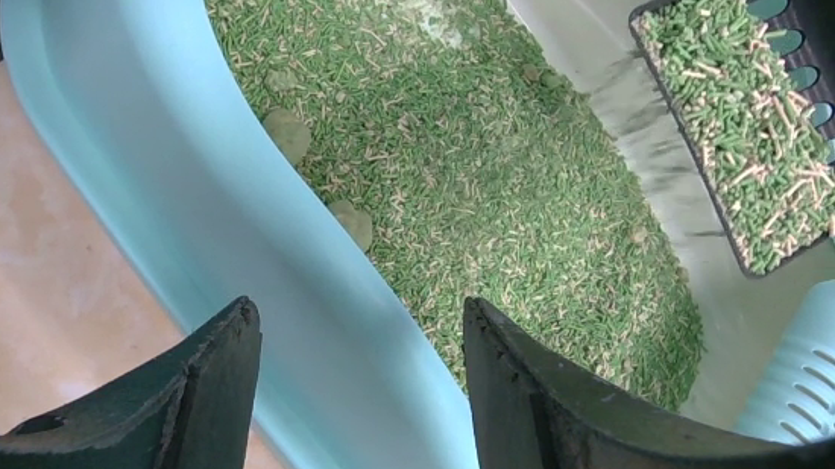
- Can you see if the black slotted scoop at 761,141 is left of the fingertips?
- no
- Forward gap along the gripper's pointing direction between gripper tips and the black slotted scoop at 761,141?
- 6.9 centimetres
